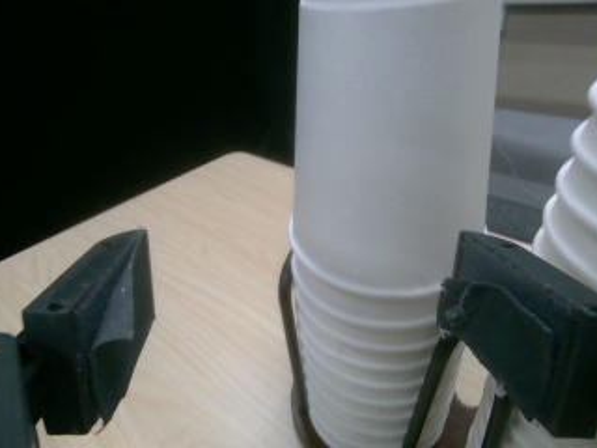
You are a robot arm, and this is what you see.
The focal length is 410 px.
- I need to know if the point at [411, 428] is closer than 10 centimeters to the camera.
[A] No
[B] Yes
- A
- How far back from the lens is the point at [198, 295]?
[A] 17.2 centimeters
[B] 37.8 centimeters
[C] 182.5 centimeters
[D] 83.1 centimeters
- B
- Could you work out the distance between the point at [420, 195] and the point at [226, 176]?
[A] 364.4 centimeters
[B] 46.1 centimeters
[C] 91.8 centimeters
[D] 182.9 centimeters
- B
